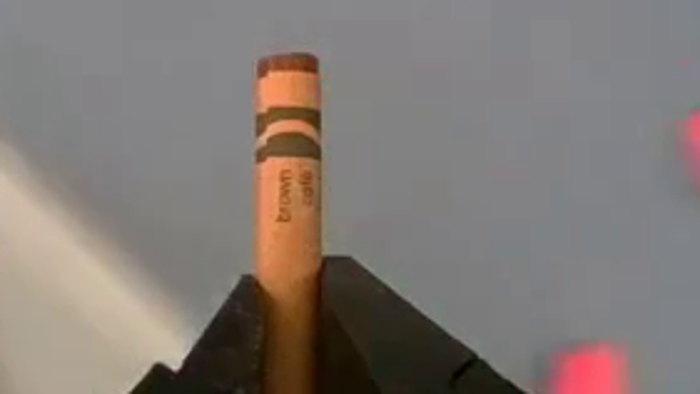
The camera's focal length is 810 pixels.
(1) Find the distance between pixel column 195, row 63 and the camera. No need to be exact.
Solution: 21 cm
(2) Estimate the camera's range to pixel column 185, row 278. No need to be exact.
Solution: 21 cm
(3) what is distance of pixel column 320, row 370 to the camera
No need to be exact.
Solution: 9 cm
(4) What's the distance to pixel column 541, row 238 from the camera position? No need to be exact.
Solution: 21 cm
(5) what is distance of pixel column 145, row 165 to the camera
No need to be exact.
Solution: 21 cm
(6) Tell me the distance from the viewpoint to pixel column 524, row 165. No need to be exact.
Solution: 21 cm
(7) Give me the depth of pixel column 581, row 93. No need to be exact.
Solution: 21 cm
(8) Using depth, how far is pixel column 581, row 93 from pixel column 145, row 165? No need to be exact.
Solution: 11 cm
